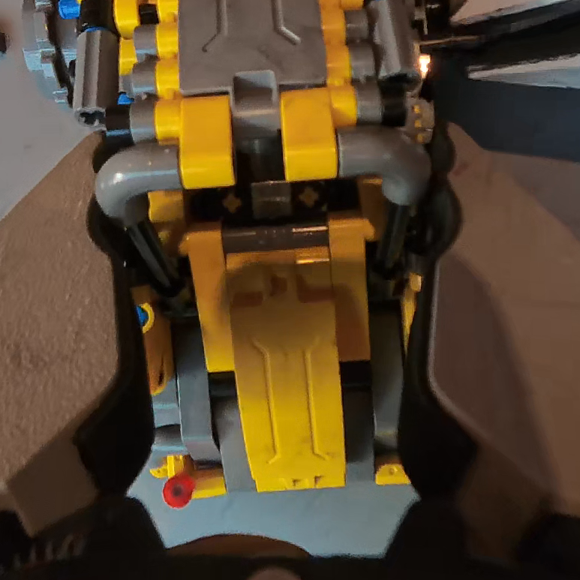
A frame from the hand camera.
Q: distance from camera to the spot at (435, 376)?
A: Its depth is about 3.0 inches.
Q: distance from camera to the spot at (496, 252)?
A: Its depth is about 3.7 inches.
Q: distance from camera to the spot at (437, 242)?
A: Its depth is about 4.1 inches.
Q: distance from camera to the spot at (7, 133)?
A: Its depth is about 7.3 inches.
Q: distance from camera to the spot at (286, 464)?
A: Its depth is about 5.4 inches.
